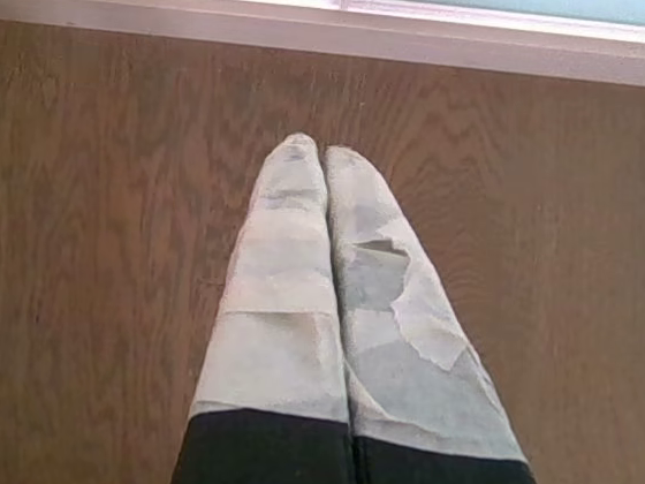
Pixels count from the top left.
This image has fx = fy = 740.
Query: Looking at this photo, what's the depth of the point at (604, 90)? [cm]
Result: 67 cm
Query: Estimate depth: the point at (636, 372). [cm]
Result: 64 cm
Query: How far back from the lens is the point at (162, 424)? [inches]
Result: 23 in
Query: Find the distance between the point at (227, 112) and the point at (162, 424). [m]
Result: 0.26 m
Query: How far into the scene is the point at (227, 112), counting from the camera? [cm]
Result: 63 cm
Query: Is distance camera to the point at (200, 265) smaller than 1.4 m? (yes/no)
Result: yes
